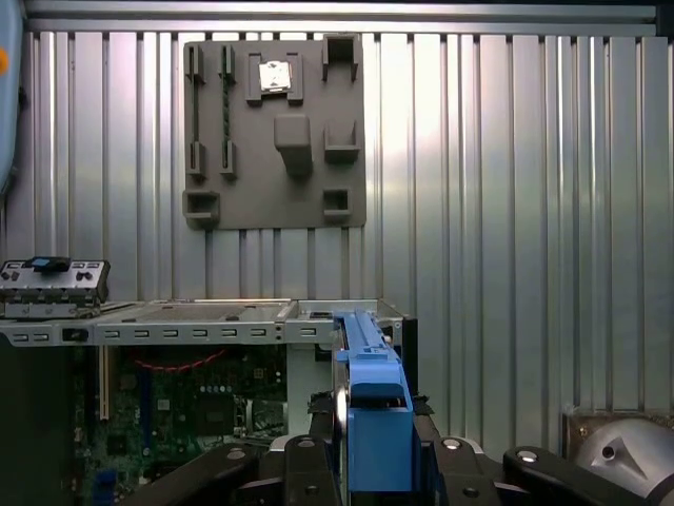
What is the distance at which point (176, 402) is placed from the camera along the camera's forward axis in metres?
0.464

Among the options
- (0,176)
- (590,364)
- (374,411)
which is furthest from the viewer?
(590,364)

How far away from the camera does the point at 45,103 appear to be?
1.564ft

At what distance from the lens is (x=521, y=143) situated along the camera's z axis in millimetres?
496

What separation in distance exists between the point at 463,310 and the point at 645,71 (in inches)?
14.48

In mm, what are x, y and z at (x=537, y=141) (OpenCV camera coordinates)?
(241, -140, 497)

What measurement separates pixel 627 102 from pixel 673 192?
0.404ft

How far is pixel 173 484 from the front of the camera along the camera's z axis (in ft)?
0.305

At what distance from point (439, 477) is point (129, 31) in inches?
22.28

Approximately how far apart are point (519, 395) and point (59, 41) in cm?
67.9

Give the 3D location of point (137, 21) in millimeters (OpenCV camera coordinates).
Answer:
(-233, -276, 481)

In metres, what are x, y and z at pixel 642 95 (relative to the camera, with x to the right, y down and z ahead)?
(0.374, -0.199, 0.503)

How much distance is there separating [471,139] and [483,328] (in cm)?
22.4

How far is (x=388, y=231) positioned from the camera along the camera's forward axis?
1.606 feet

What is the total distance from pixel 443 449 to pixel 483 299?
0.409m

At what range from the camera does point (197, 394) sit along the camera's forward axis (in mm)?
464

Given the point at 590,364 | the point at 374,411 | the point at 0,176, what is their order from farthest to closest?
the point at 590,364 → the point at 0,176 → the point at 374,411

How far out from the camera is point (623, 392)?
498 millimetres

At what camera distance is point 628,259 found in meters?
0.500

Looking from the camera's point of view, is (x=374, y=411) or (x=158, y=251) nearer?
(x=374, y=411)

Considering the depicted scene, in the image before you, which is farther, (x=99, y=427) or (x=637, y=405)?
(x=637, y=405)

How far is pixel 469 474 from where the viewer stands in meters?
0.096

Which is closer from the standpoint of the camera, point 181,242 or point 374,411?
point 374,411
